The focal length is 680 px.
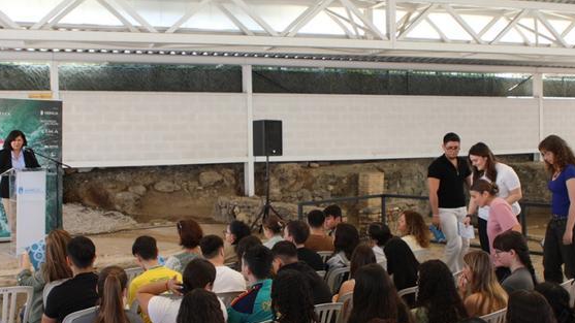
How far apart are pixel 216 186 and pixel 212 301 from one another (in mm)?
9832

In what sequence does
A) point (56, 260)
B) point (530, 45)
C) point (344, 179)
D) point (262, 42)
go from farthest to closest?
point (344, 179), point (530, 45), point (262, 42), point (56, 260)

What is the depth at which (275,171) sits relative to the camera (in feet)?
41.9

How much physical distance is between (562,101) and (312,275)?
13.2 meters

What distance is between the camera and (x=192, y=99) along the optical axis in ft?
38.7

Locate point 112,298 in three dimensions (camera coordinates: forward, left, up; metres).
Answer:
(3.10, 0.81, -0.63)

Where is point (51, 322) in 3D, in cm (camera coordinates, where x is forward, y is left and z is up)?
(349, 123, -84)

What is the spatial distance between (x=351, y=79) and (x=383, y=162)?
1774 millimetres

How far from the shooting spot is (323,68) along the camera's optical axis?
1305cm

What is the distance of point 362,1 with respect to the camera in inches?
381

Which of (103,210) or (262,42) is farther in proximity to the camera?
(103,210)

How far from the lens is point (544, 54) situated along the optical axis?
10.5 meters

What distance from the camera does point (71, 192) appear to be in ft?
37.1

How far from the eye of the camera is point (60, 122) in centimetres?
826

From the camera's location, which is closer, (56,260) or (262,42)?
(56,260)

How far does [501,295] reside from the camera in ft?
11.4

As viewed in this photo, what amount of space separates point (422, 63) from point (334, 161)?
8.86 feet

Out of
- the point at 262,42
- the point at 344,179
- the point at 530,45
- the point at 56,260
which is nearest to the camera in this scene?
the point at 56,260

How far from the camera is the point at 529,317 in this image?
99.0 inches

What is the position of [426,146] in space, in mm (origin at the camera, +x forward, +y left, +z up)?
(13822, -2836, 311)

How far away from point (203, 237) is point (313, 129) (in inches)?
338

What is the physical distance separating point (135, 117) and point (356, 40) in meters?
4.21

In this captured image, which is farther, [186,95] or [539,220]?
[539,220]
